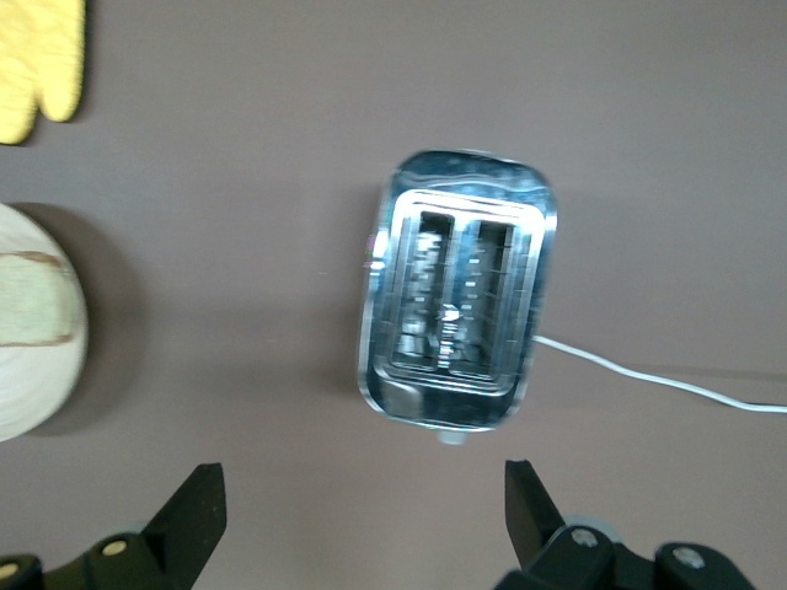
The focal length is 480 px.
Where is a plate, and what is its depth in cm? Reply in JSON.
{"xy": [39, 375], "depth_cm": 59.4}
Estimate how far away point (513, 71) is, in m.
0.572
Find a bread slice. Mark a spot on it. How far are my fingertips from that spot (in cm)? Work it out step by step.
Where the fingertips would meet: at (365, 470), depth: about 16.4 cm
Bread slice: at (39, 294), depth: about 57.3 cm
Forward = object depth - fingertip depth = 57.3 - 16.4 = 40.9 cm
Right of the fingertips: about -42.2 cm
Down from the fingertips: about -6.3 cm
Total distance = sqrt(forward^2 + right^2 + down^2) = sqrt(40.9^2 + (-42.2)^2 + (-6.3)^2) = 59.1 cm
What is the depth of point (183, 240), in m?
0.599
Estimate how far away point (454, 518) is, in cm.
62.7
